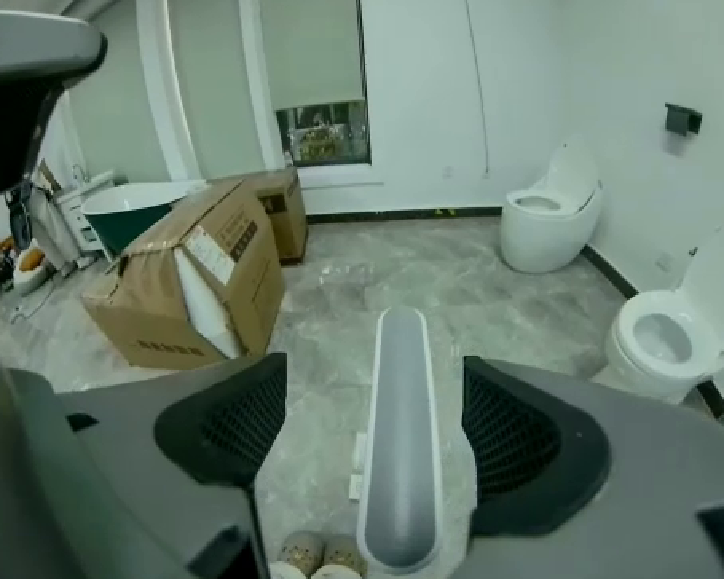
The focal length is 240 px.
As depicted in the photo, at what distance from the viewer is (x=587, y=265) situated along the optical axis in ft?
4.198

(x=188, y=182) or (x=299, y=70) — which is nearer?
(x=299, y=70)

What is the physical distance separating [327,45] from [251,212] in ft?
4.631

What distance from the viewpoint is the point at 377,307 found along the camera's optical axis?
48.63 inches

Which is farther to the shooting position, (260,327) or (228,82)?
(228,82)

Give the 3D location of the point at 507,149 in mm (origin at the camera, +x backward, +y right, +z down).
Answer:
(-1467, 1139, -1044)

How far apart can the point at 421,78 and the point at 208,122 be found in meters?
1.733

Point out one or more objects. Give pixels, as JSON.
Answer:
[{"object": "handle", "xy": [402, 449]}]

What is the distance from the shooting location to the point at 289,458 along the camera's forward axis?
2.460 feet

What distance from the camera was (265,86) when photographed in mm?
1313

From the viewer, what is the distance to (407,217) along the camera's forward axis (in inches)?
75.05

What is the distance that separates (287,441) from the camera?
79.4cm

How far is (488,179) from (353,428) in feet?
6.246

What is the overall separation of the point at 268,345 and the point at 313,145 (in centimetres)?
160.4

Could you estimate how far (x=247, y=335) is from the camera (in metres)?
0.865

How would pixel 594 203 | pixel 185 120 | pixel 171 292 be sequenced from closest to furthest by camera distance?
1. pixel 171 292
2. pixel 594 203
3. pixel 185 120

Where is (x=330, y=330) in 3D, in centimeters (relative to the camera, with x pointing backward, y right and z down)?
(-114.8, -14.6, 19.7)

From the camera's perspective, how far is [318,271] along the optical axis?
4.849 ft
